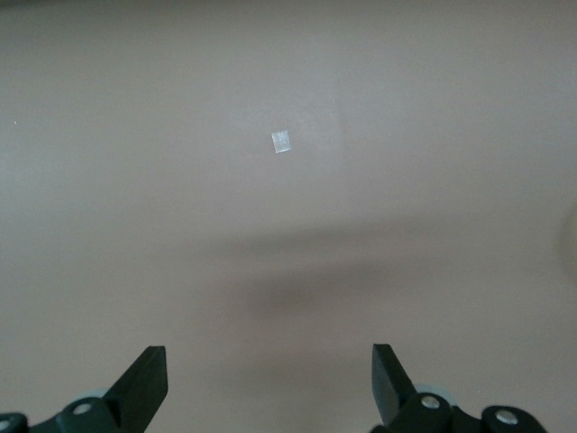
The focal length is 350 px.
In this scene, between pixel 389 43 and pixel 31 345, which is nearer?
pixel 389 43

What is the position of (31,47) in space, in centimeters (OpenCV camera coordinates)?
(-39.9, -26.6, 53.3)

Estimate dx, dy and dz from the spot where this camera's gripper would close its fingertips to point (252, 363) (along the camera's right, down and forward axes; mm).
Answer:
(-55, 182, 428)

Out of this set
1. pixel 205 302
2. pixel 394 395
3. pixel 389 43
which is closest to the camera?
pixel 394 395

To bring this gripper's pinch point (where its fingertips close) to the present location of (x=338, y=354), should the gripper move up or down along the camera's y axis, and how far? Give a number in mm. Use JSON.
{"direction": "down", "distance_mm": 162}

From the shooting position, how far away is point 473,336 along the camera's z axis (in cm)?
56.5

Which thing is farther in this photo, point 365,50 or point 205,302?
point 205,302

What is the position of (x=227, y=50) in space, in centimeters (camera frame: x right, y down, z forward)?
(-9.5, -25.4, 51.9)

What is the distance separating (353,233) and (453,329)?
230mm

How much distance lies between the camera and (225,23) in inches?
20.23

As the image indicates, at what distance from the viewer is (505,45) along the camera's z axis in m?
0.498

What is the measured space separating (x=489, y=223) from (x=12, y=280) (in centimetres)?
79.1

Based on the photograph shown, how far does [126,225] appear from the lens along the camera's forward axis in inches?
22.33

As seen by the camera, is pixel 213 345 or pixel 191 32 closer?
pixel 191 32

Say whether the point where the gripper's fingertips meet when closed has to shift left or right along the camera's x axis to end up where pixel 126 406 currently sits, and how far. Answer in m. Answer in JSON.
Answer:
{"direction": "left", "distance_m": 0.045}

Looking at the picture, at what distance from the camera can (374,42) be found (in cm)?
50.7

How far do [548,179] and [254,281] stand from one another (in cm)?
47.9

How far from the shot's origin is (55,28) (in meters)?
0.527

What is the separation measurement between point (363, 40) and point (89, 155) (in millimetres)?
458

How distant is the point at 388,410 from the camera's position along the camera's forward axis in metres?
0.126

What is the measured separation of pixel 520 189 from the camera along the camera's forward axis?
1.731 feet

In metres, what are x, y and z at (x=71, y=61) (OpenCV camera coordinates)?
(-0.338, -0.244, 0.533)

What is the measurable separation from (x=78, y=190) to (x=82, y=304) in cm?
19.4

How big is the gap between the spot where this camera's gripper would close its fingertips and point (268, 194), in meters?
0.398

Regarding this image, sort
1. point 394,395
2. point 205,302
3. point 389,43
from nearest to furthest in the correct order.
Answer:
point 394,395 < point 389,43 < point 205,302

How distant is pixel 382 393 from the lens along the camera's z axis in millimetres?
134

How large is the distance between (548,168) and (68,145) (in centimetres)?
74.5
